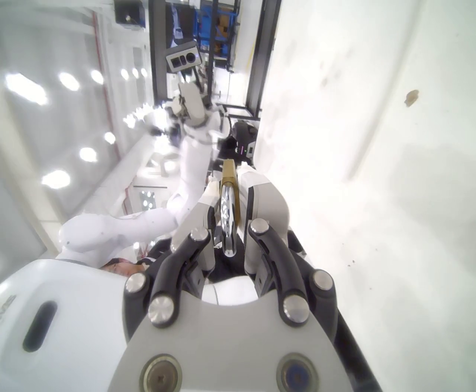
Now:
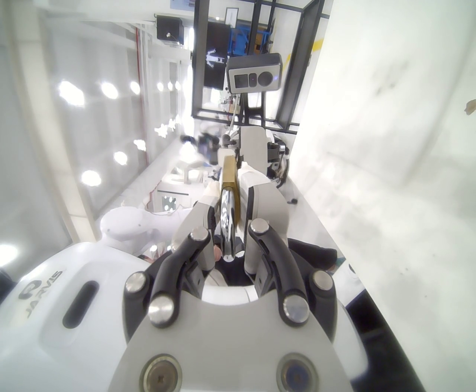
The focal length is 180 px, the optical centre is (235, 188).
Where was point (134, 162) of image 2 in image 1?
[105, 157]
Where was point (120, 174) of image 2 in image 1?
[90, 172]
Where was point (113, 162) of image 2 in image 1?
[81, 160]
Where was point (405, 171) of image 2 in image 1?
[350, 165]
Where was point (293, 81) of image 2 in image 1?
[259, 65]
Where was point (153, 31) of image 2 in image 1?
[111, 14]
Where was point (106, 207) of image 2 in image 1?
[79, 209]
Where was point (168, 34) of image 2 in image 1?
[127, 17]
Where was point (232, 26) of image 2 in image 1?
[197, 7]
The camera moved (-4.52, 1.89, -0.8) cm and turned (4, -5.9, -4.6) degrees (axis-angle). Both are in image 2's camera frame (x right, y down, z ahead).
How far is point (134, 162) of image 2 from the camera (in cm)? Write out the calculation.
In image 1: (105, 157)
Lens distortion: small
Corrected for the turn = (105, 157) rotated by (-4, 5.9, 4.6) degrees = (135, 163)
Parallax in x = 135 − 134 = 1 px, too small to triangulate
Depth by eye ≈ 502.6 cm
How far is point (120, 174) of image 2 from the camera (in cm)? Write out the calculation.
In image 1: (90, 172)
Lens distortion: too large to triangulate
Depth by eye ≈ 463.6 cm
